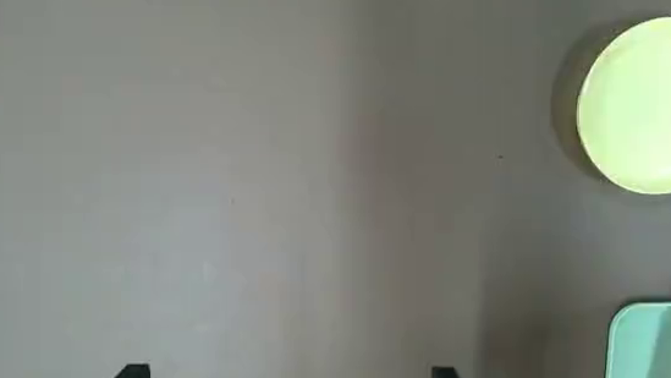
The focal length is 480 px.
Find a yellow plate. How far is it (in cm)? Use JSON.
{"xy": [643, 93], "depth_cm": 51.6}
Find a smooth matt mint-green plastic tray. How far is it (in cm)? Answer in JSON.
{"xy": [654, 335], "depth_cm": 55.7}
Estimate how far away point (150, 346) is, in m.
0.549
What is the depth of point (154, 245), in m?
0.533
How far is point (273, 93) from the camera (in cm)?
51.3
